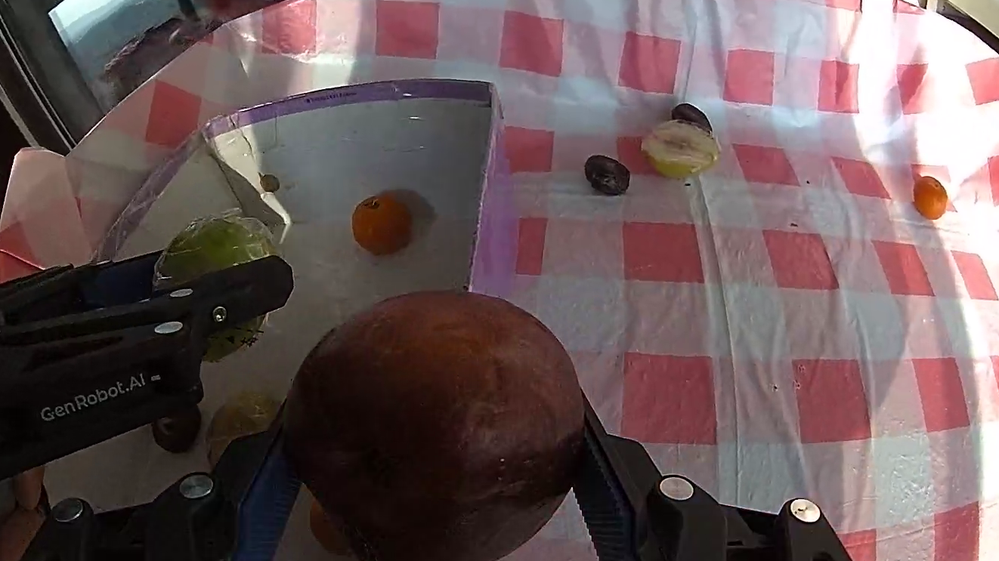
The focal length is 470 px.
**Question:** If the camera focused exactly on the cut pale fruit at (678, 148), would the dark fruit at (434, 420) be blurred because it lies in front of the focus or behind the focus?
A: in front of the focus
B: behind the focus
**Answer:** A: in front of the focus

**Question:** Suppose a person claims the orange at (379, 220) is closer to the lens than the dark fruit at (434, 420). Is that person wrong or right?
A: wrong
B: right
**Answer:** A: wrong

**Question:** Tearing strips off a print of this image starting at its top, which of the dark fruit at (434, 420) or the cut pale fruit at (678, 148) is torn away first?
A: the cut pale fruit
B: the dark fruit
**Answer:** A: the cut pale fruit

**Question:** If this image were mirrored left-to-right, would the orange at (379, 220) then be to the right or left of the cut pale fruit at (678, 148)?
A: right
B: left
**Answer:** A: right

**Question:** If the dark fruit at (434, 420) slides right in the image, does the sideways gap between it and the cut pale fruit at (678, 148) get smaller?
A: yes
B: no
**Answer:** A: yes

